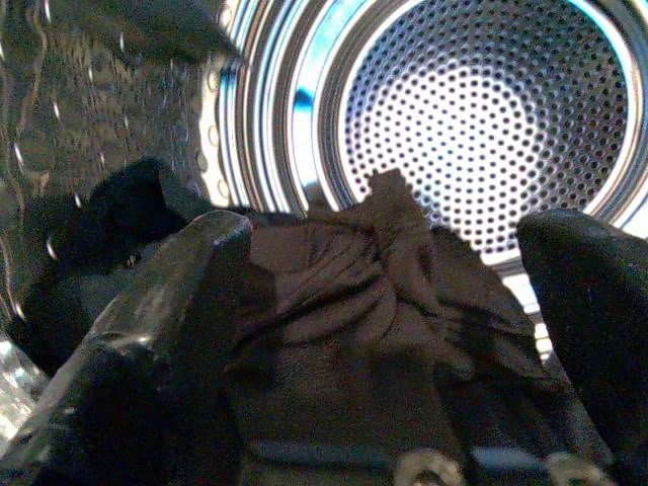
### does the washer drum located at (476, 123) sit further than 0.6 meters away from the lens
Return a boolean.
false

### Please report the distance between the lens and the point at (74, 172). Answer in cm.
The camera is 27.0 centimeters from the point at (74, 172).

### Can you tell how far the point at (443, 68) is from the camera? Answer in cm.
48.3 centimeters.

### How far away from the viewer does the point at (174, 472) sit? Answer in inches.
2.6 inches from the camera.

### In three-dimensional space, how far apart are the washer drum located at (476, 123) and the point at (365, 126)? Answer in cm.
My estimate is 13.3 centimeters.

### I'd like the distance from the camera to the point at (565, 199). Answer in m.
Maybe 0.478 meters.

